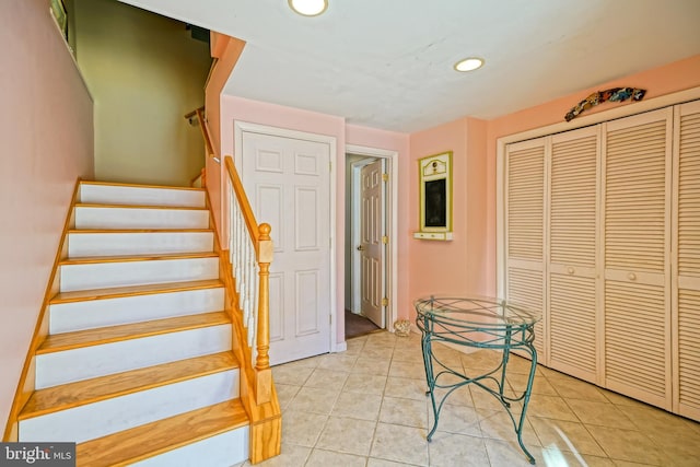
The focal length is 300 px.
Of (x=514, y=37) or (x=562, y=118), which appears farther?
(x=562, y=118)

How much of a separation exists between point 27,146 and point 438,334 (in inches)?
89.2

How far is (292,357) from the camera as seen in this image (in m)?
2.69

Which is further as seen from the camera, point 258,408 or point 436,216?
point 436,216

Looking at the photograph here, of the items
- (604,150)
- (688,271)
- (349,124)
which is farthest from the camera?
(349,124)

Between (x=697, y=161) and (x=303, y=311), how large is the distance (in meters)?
2.94

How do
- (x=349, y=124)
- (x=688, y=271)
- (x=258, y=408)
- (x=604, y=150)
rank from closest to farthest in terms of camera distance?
(x=258, y=408), (x=688, y=271), (x=604, y=150), (x=349, y=124)

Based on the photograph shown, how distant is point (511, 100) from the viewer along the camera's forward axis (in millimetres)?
2473

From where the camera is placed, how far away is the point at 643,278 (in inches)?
79.7

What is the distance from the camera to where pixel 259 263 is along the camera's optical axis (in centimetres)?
154

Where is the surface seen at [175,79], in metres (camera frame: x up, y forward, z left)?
(1.92, 3.71, 2.17)

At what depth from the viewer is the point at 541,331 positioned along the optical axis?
259cm

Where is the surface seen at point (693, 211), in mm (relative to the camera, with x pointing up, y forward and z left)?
(134, 1832, -2108)

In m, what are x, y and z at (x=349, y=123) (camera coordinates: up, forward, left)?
(1.13, 3.06, 0.01)

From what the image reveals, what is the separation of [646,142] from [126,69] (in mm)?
4961

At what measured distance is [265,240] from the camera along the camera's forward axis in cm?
155

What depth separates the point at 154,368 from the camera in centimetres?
167

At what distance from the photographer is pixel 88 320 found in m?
1.73

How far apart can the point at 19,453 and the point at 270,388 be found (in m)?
0.98

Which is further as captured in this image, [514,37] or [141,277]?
[141,277]

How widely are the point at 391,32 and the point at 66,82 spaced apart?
2271 millimetres

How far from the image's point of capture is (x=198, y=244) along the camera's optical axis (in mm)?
2494

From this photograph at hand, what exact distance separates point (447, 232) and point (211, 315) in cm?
221
